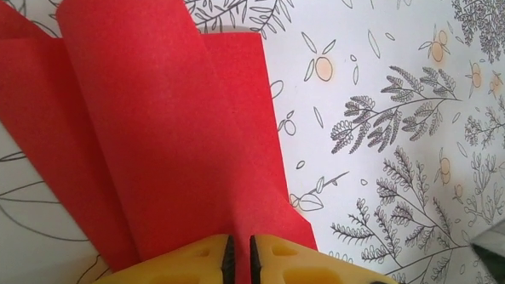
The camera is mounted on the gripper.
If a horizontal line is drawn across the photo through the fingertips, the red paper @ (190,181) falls above it.
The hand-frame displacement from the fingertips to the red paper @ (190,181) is 1.3 centimeters to the left, 2.2 centimeters up and 0.1 centimeters forward.
